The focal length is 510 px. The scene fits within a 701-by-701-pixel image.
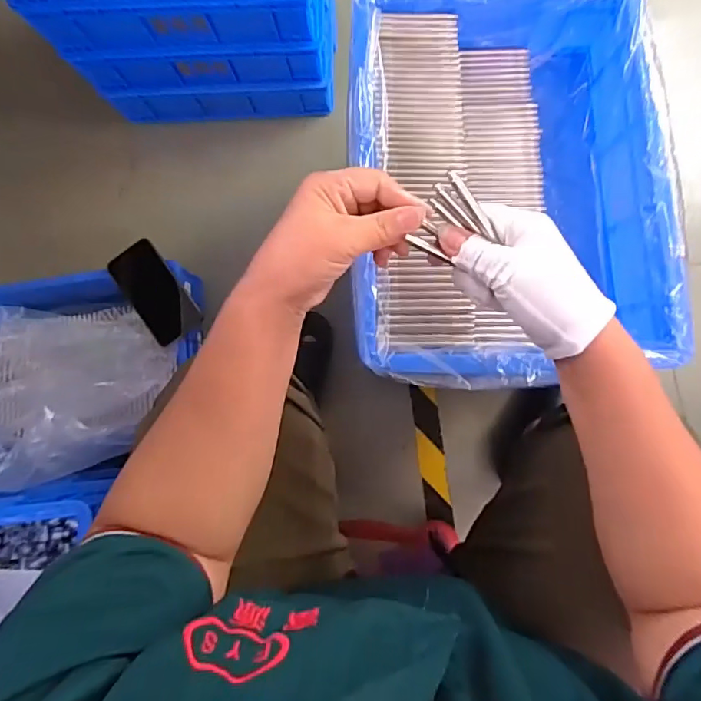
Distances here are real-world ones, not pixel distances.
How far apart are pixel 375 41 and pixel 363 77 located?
0.175 ft

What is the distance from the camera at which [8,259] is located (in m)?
1.132

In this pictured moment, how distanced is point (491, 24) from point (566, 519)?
51.3cm

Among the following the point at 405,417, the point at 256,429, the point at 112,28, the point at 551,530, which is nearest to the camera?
the point at 256,429

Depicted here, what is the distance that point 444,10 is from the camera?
19.27 inches

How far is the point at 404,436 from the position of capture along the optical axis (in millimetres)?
873

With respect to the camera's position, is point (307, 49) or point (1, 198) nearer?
point (307, 49)

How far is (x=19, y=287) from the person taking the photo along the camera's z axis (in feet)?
2.676

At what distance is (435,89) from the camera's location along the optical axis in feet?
1.649

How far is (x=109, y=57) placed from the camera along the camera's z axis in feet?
2.383

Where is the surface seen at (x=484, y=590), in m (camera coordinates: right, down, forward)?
(0.120, 0.205, 0.485)

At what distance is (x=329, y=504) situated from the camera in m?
0.504

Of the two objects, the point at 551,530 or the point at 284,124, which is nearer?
the point at 551,530

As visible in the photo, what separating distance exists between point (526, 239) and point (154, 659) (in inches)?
11.24

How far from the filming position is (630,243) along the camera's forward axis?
511 mm

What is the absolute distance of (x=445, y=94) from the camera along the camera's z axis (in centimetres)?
50.3

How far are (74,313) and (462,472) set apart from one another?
2.227 ft

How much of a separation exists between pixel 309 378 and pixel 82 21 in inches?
24.27

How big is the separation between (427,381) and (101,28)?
67.5 cm

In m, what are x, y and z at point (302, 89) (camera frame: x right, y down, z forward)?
(-0.081, -0.455, 0.816)

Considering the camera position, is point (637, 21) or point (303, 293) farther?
point (637, 21)

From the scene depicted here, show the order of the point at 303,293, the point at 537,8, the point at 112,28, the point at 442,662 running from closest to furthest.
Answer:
the point at 442,662 → the point at 303,293 → the point at 537,8 → the point at 112,28

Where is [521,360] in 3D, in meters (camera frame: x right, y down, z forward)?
(0.155, 0.005, 0.456)
